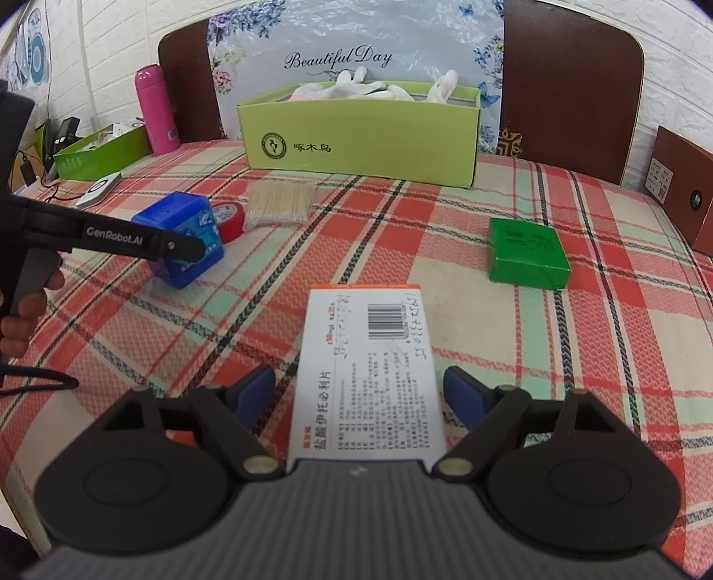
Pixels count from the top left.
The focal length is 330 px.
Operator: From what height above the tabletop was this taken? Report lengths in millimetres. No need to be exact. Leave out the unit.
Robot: 152
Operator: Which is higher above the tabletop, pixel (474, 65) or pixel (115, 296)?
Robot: pixel (474, 65)
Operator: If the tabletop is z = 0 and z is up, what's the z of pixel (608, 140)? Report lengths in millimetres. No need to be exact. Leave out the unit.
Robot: 64
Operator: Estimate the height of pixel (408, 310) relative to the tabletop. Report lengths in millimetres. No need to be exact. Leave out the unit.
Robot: 19
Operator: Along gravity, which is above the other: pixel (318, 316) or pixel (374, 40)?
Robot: pixel (374, 40)
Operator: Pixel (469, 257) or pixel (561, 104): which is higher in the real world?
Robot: pixel (561, 104)
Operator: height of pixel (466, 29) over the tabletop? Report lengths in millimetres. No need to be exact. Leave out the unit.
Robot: 179
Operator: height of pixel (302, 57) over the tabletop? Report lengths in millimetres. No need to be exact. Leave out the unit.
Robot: 133
